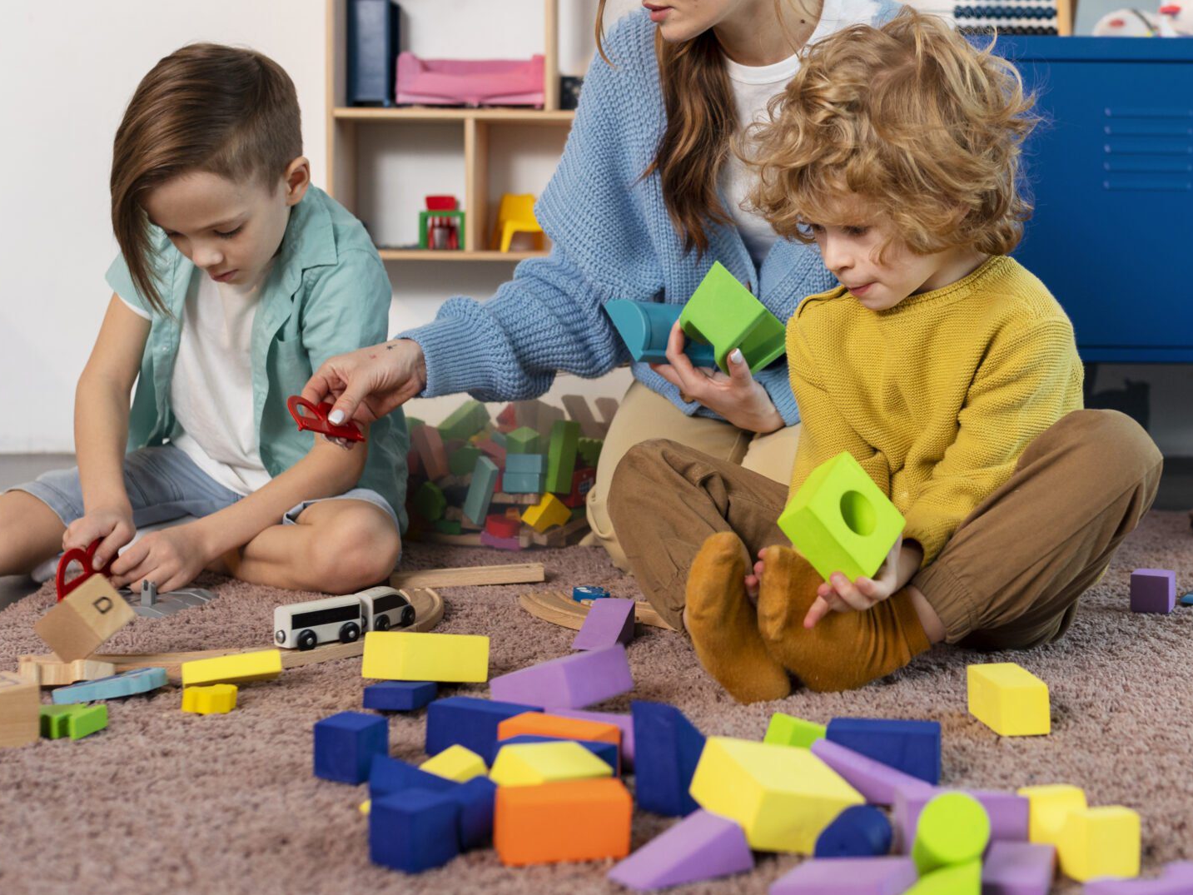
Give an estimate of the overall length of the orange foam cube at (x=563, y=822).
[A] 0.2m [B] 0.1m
B
